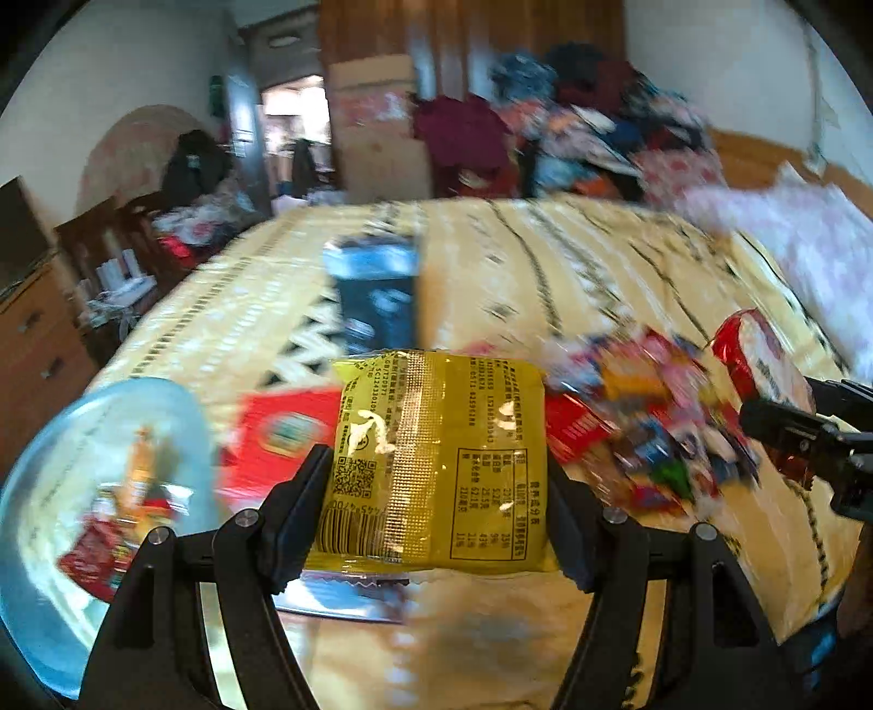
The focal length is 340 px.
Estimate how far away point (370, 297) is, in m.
0.35
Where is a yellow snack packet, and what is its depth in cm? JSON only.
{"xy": [437, 459], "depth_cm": 9.5}
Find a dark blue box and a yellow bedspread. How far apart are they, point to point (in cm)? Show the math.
Dark blue box: at (377, 290), depth: about 34.8 cm
Yellow bedspread: at (546, 262), depth: about 71.4 cm
Difference across the image: about 34.9 cm
Depth difference = 71.4 - 34.8 = 36.6 cm
Total distance = sqrt(difference across the image^2 + depth difference^2) = sqrt(34.9^2 + 36.6^2) = 50.6 cm
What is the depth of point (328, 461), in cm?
9.7
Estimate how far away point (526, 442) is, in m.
0.10
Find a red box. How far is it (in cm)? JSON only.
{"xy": [279, 432], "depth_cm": 16.9}
